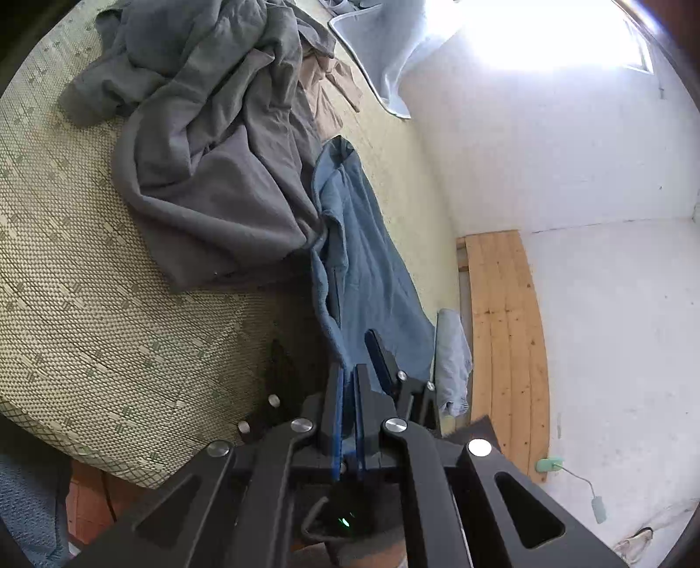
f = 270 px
**Question:** Estimate depth: point <402, 303>. Report lengths in cm. Reply in plain English.
**Answer:** From where the picture was taken, point <402, 303> is about 47.6 centimetres away.

**Question:** Estimate depth: point <141, 181>. Report lengths in cm. Reply in plain English.
**Answer:** From where the picture was taken, point <141, 181> is about 12.0 centimetres away.

**Question:** Estimate depth: point <562, 335>. Report lengths in cm. Reply in plain English.
**Answer:** From where the picture was taken, point <562, 335> is about 107.1 centimetres away.

**Question:** Estimate depth: point <372, 341>. Report lengths in cm. Reply in plain English.
**Answer:** From where the picture was taken, point <372, 341> is about 21.8 centimetres away.

**Question:** Estimate depth: point <133, 391>. Report lengths in cm. Reply in plain English.
**Answer:** From where the picture was taken, point <133, 391> is about 11.6 centimetres away.

**Question:** Estimate depth: point <463, 207>. Report lengths in cm. Reply in plain English.
**Answer:** From where the picture was taken, point <463, 207> is about 150.4 centimetres away.

**Question:** how far apart point <372, 341> and point <562, 335>
Report lengths in cm. Reply in plain English.
**Answer:** The actual distance between point <372, 341> and point <562, 335> is close to 141.0 centimetres.

